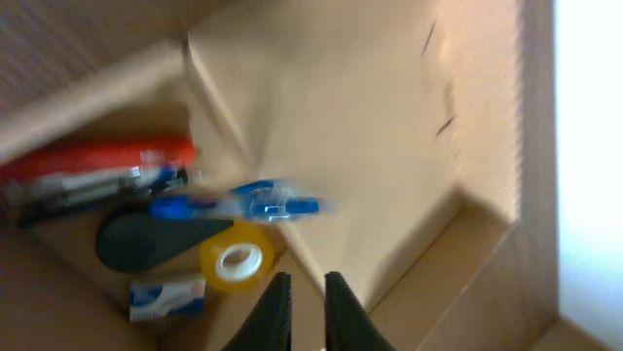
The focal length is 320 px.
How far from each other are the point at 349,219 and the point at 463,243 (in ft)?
0.332

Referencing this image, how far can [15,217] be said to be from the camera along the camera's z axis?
0.586ft

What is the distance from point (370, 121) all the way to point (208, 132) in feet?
0.380

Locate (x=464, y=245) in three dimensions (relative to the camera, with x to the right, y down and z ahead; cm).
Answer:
(10.8, 4.9, 22.3)

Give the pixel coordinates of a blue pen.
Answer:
(243, 206)

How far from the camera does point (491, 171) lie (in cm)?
21.0

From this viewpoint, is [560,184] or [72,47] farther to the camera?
[560,184]

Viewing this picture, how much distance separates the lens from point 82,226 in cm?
20.3

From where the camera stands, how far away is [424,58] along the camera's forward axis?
0.177 m

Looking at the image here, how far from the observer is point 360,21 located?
0.474 ft

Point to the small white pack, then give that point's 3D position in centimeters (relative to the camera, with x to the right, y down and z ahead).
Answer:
[167,298], at (-10.7, 9.1, 23.4)

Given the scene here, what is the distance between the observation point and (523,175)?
0.416 metres

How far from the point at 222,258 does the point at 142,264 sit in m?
0.054

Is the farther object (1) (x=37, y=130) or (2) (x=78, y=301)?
(2) (x=78, y=301)

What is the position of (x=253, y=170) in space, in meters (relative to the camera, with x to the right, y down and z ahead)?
(-0.025, -0.003, 0.136)

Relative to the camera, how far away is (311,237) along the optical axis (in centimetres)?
16.4

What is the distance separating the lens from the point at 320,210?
16.3 cm

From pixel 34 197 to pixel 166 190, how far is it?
0.068 m

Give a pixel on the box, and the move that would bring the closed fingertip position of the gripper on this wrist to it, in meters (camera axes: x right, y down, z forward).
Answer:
(390, 127), offset (0.045, -0.061, 0.081)

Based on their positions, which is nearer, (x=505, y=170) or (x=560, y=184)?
(x=505, y=170)
